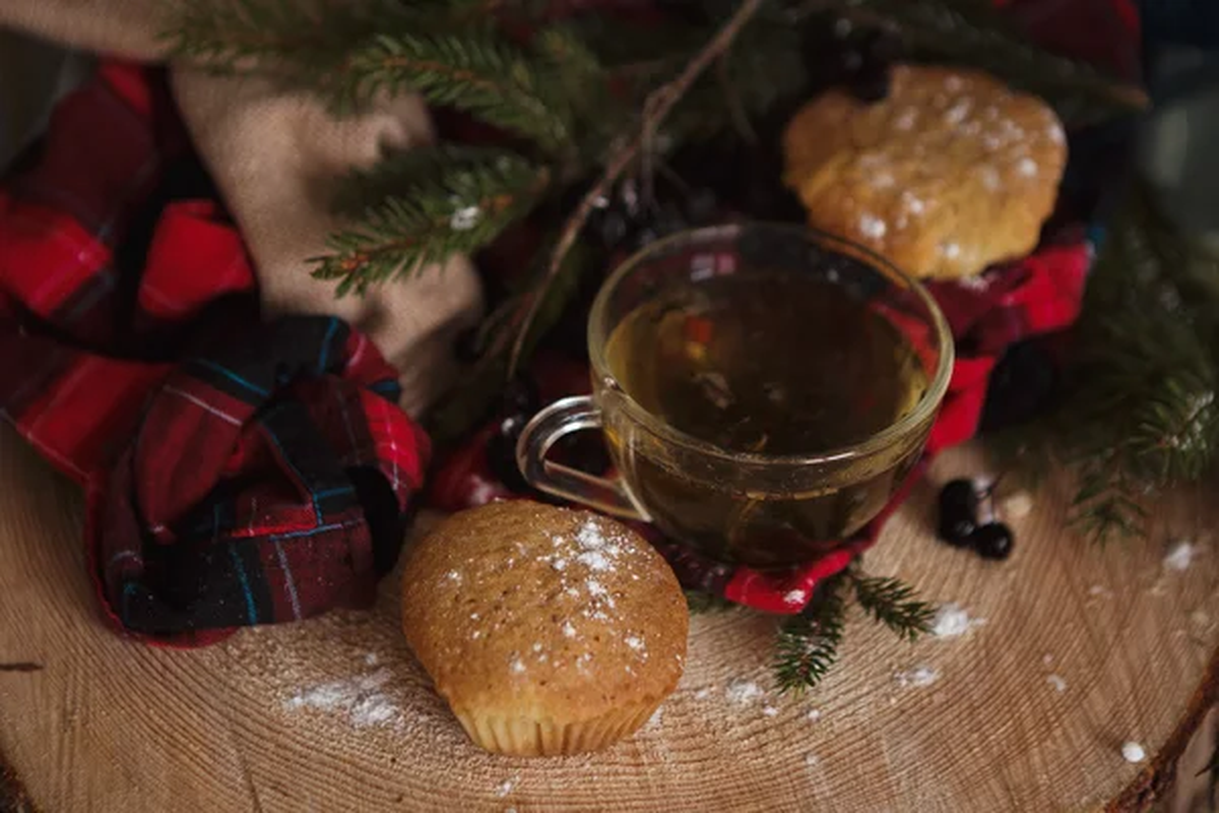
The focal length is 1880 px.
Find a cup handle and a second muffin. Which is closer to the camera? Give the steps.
Cup handle: at (565, 474), depth ≈ 49.2 cm
Second muffin: at (545, 627), depth ≈ 44.4 cm
Comparison: 44.4 < 49.2
Closer to the camera: second muffin
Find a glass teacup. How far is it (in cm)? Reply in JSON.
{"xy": [752, 391], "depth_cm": 49.5}
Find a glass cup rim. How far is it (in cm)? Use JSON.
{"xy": [762, 458], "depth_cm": 45.2}
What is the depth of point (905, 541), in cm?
51.5
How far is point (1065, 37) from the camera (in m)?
0.612
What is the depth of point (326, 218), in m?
0.526
